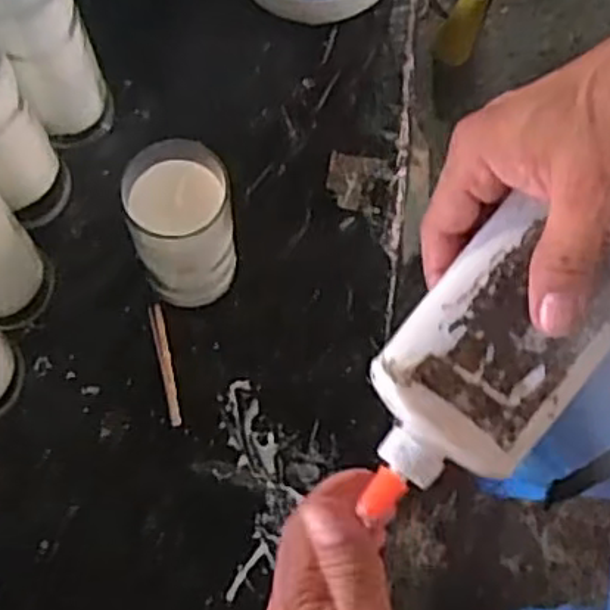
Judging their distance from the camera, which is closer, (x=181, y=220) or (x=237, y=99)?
(x=181, y=220)

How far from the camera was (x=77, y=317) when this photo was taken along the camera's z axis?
593mm

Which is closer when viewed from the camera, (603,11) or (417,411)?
(417,411)

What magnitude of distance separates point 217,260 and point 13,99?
0.16 meters

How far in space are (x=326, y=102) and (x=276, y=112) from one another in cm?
4.2

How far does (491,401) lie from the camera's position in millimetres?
360

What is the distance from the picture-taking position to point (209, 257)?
1.718 feet

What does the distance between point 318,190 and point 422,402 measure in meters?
0.32

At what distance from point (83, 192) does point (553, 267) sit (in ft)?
1.30

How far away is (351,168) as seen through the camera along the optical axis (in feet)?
2.12

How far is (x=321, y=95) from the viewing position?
0.66 meters

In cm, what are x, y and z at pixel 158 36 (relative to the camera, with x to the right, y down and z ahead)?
(-12.1, -22.2, 67.2)

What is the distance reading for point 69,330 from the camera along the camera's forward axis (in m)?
0.59

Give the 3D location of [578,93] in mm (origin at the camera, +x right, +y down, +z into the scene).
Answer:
(109, -85, 338)

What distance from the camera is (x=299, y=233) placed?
62.4 centimetres

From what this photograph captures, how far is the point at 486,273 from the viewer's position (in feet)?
1.19

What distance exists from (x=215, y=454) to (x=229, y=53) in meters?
0.33

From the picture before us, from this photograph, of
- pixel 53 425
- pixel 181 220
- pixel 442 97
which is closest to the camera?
pixel 181 220

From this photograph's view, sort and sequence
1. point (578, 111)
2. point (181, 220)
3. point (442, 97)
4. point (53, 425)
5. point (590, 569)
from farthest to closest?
point (442, 97) → point (590, 569) → point (53, 425) → point (181, 220) → point (578, 111)

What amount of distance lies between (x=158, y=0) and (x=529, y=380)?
486mm

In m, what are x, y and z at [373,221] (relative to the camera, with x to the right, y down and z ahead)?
(0.052, -0.064, 0.632)

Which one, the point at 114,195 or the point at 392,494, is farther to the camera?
the point at 114,195

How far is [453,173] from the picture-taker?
1.219 ft
